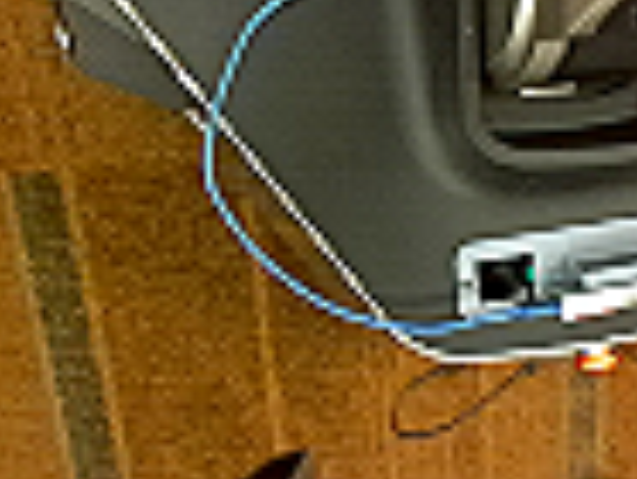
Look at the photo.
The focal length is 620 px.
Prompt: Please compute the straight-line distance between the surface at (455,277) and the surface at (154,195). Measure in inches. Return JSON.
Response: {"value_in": 15.8}

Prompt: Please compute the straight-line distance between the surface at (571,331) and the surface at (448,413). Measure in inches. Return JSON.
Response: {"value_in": 18.1}

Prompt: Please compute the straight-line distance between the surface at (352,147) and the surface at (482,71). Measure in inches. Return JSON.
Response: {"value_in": 3.5}

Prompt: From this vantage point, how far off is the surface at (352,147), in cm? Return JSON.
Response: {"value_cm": 37.7}

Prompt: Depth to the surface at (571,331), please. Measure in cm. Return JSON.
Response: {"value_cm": 41.5}

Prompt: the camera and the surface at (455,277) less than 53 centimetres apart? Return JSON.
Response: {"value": true}

